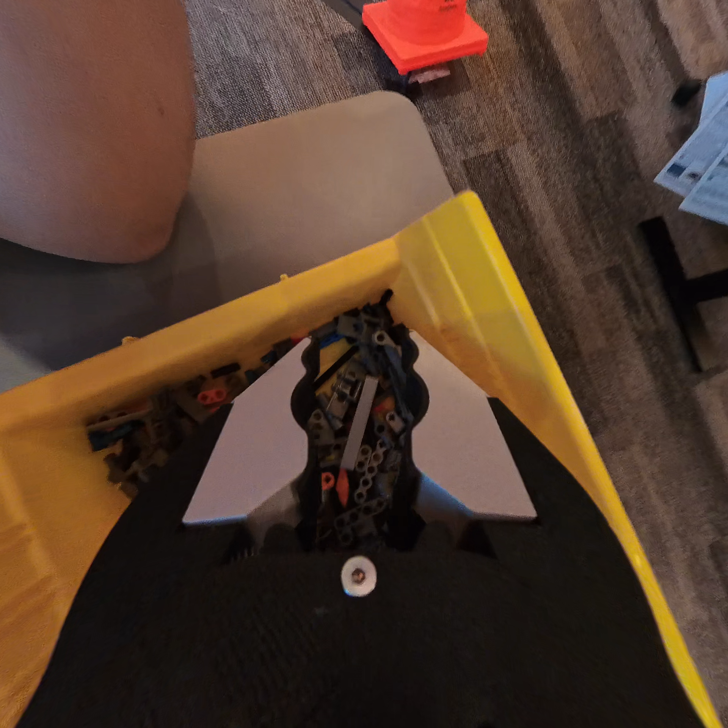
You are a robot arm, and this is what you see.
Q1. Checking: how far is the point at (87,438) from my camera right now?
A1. 16.3 cm

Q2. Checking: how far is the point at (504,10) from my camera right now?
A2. 104.5 cm

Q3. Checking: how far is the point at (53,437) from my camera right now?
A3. 14.7 cm

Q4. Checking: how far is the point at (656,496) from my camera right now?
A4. 102.6 cm

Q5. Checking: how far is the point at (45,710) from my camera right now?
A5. 4.1 cm

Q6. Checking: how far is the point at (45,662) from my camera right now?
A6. 11.1 cm

